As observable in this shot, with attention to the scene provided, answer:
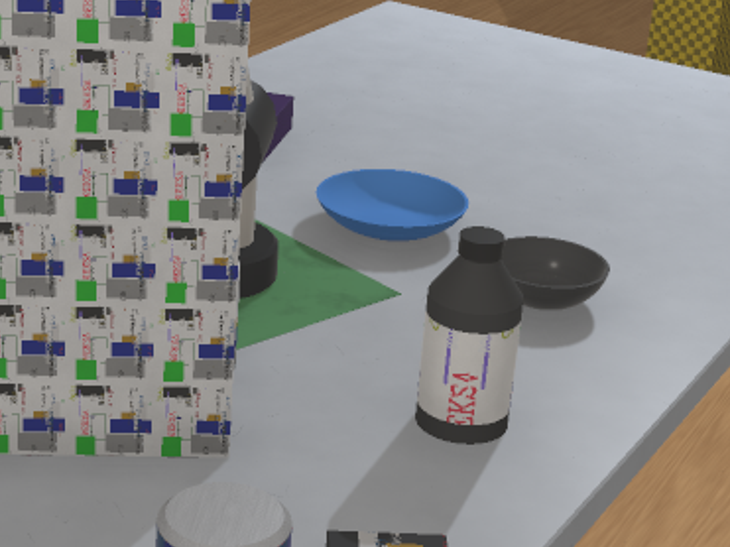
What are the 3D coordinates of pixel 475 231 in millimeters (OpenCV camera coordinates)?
(73, -28, 1123)

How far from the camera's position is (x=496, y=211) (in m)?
1.53

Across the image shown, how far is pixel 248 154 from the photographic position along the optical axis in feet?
4.18

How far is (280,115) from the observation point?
1.64 metres

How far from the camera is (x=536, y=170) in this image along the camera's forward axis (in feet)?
5.38

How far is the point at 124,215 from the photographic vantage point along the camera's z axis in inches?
40.43

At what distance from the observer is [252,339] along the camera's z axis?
4.149 feet

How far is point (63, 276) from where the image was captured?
104.0cm

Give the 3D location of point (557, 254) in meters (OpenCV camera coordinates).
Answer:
(0.159, -0.015, 1.399)

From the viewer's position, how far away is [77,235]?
1.03 m

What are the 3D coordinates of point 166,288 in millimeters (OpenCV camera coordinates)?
(-123, 9, 1050)

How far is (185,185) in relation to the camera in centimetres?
102.3
